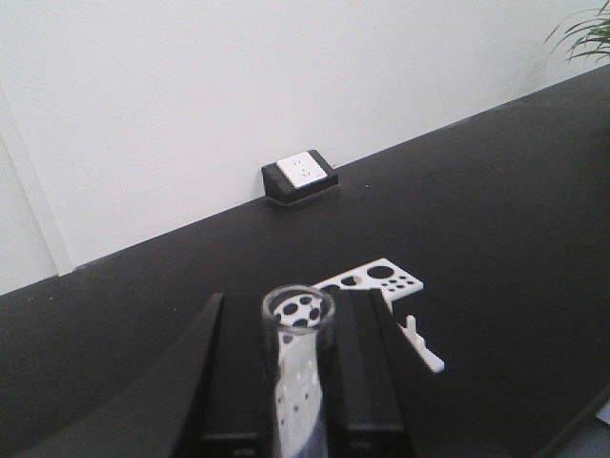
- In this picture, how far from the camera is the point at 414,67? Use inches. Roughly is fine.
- Roughly 48 inches
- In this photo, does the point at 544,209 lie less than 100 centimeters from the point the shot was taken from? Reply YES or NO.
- YES
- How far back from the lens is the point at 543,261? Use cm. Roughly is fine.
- Roughly 68 centimeters
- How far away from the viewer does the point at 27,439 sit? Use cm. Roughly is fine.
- Roughly 51 centimeters
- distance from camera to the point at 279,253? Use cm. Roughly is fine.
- Roughly 82 centimeters
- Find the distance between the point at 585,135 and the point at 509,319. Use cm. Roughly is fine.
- Roughly 75 centimeters
